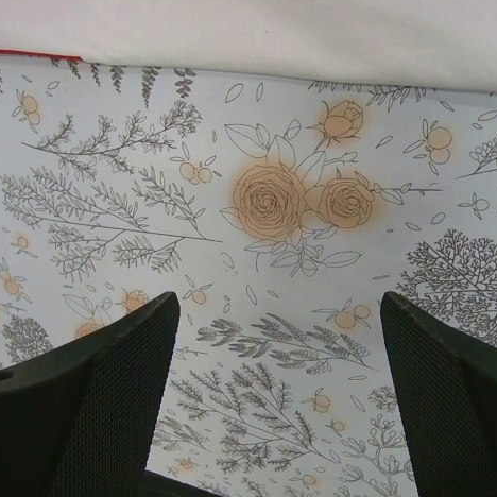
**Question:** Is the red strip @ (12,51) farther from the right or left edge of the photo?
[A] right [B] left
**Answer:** A

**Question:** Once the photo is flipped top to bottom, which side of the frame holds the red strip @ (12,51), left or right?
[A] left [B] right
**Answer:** A

